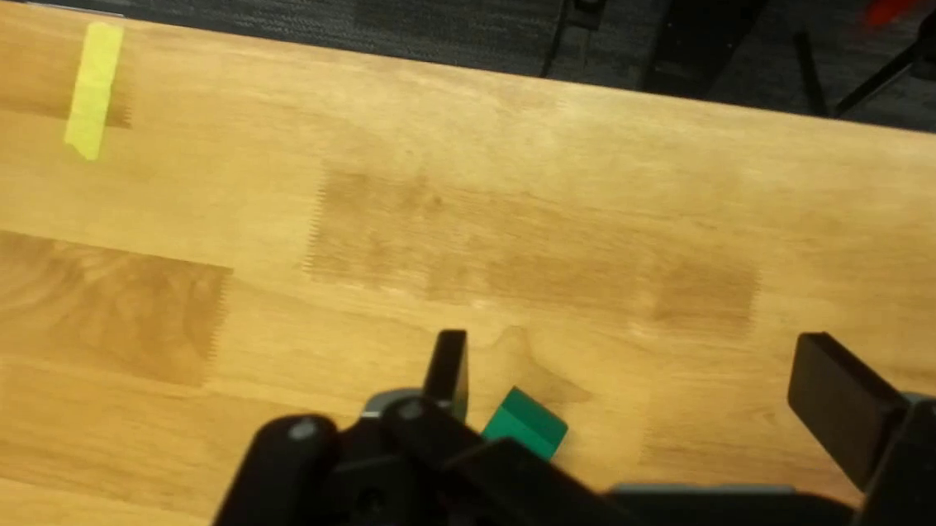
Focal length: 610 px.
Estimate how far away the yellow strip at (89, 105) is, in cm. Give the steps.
Physical span ≈ 8.5 cm
Endpoints: (80, 152), (106, 24)
Span in pixels = √((106 - 80)² + (152 - 24)²) = 131 px
Depth = focal length · physical span / span in pixels = 610 · 8.5 / 131 = 39.6 cm
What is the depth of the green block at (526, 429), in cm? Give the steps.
Physical span ≈ 3.8 cm
Endpoints: (497, 410), (556, 449)
Span in pixels = √((556 - 497)² + (449 - 410)²) = 71 px
Depth = focal length · physical span / span in pixels = 610 · 3.8 / 71 = 32.6 cm
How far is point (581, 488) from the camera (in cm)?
8.8
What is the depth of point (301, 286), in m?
0.38
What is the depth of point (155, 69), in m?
0.39
